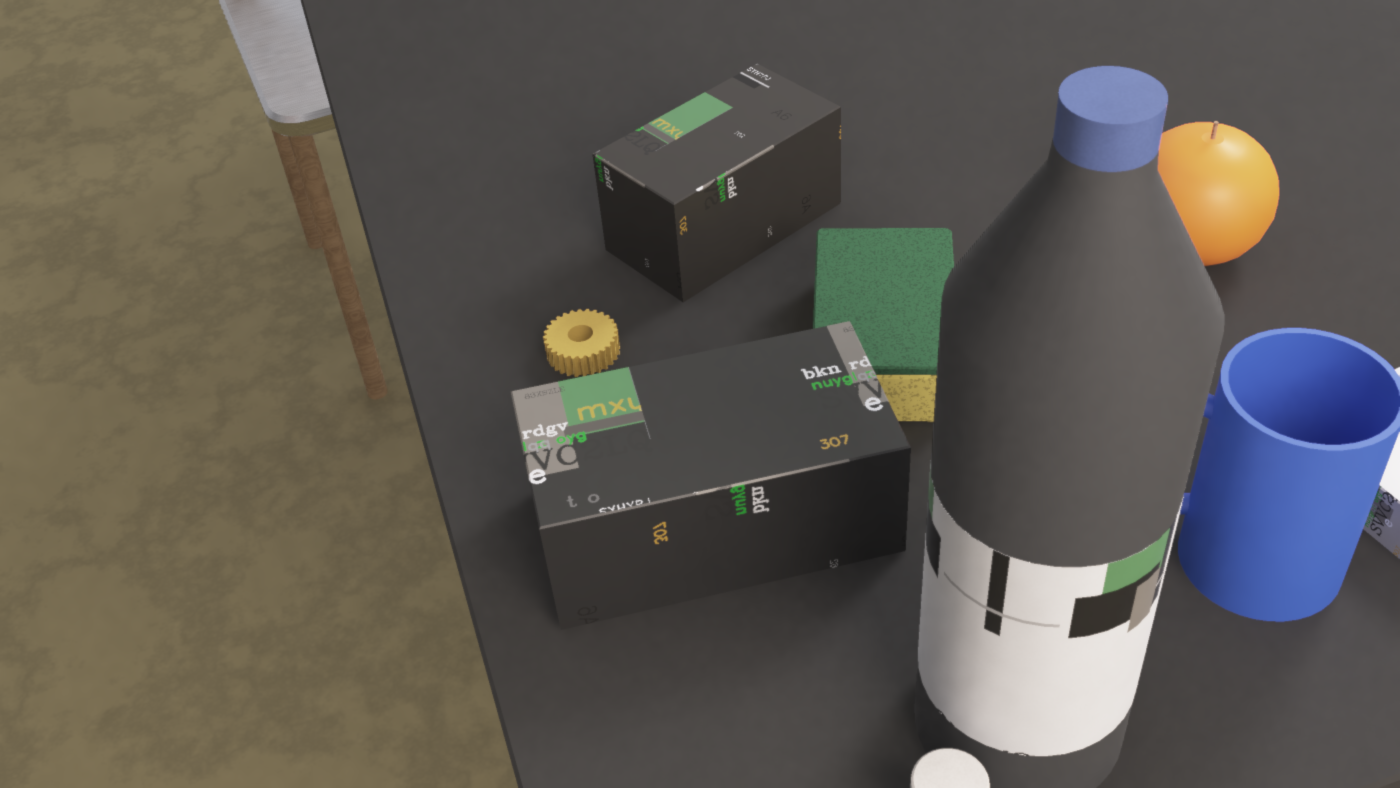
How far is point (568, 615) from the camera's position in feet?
2.197

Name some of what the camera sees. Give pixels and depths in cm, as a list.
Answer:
- bottle [1062,446]: 45.0 cm
- sponge [888,304]: 76.7 cm

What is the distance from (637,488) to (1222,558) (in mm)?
260

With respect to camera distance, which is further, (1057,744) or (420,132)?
(420,132)

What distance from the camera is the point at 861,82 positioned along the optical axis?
0.995 metres

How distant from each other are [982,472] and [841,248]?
34.3 cm

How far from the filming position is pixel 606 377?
2.269 feet

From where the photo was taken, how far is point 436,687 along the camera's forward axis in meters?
1.669

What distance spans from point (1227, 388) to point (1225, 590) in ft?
0.340

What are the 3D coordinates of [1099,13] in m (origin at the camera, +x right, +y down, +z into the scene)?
(0.285, -0.271, 1.040)

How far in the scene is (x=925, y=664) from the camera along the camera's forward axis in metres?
0.584

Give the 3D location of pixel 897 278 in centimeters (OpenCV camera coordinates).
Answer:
(10.6, -6.2, 78.1)

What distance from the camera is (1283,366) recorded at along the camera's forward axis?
2.105 feet

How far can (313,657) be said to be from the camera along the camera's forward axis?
1.711m

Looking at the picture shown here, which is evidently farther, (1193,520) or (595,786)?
(1193,520)

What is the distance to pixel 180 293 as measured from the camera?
2.223 meters

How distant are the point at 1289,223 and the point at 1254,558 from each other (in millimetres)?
302

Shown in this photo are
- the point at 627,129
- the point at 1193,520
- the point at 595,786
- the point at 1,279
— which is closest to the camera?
the point at 595,786
